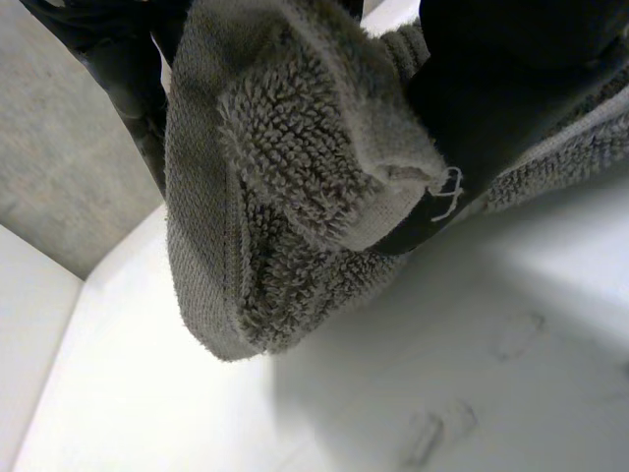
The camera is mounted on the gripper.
Judging by depth only, is point (x=26, y=42) nearer to the viewer than point (x=8, y=374)?
Answer:
No.
Is point (x=78, y=256) more distant from the camera than 30 inches?
Answer:
No.
What depth would a depth sensor at the camera report for point (x=17, y=312)?
Answer:
17.5 inches.
Guess how far point (x=23, y=262) is from the lens.
Answer:
20.2 inches.
Depth estimate for point (x=9, y=300), please.
Answer:
17.6 inches.
Can you tell how far point (x=29, y=222) is from the camera?
Answer:
21.8 inches.
